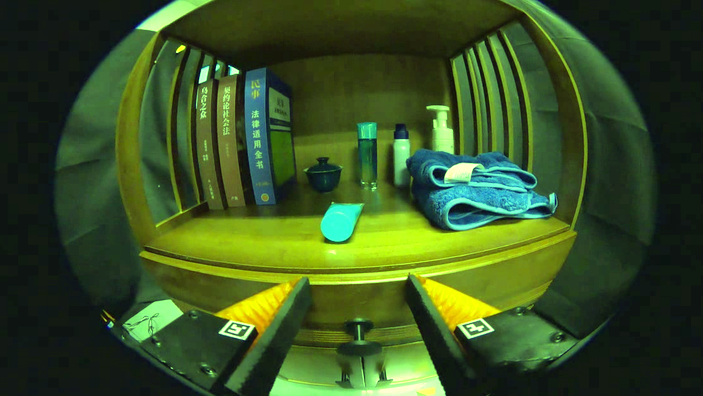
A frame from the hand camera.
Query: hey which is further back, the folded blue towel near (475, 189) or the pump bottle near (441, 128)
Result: the pump bottle
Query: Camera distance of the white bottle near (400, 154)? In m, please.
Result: 0.389 m
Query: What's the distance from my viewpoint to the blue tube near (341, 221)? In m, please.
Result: 0.188 m
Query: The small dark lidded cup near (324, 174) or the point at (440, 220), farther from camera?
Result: the small dark lidded cup near (324, 174)
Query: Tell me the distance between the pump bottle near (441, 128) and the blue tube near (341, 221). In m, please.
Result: 0.328 m
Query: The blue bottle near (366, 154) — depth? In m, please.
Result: 0.386 m
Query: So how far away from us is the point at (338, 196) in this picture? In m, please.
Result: 0.362 m
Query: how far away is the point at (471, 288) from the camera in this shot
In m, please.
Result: 0.142 m
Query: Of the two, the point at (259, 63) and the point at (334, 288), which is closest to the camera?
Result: the point at (334, 288)
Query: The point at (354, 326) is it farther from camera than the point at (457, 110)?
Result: no
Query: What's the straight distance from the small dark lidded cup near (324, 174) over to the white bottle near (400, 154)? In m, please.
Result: 0.153 m
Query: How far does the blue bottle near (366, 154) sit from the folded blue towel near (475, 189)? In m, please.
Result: 0.235 m
